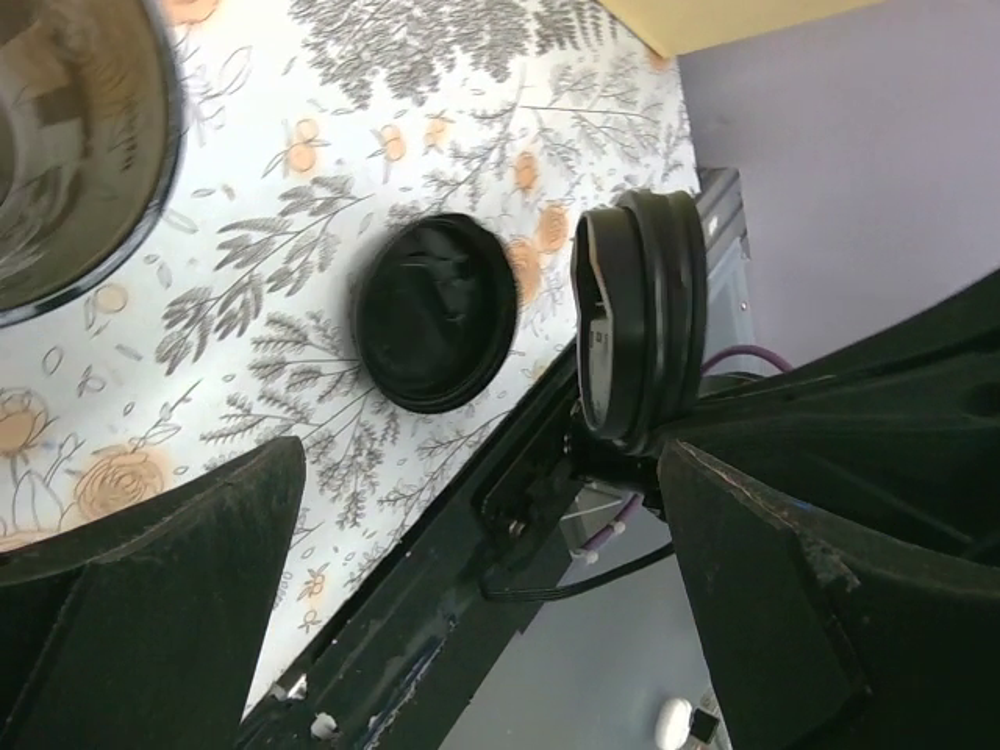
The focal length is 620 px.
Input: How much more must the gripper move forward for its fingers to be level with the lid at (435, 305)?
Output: 13.5 cm
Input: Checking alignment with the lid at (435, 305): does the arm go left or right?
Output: left
